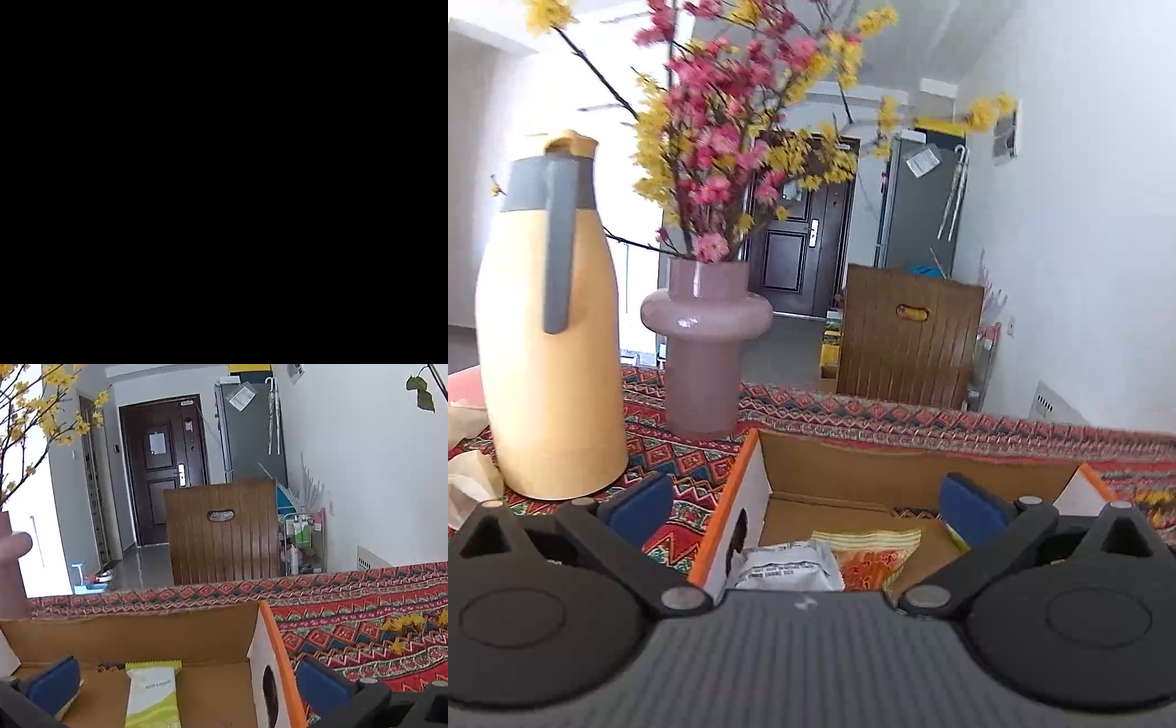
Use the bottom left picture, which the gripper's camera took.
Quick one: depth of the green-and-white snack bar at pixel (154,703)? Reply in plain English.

About 0.25 metres from the camera.

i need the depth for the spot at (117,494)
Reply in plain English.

Roughly 4.10 metres from the viewpoint.

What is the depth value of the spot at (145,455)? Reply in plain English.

Depth: 4.62 metres.

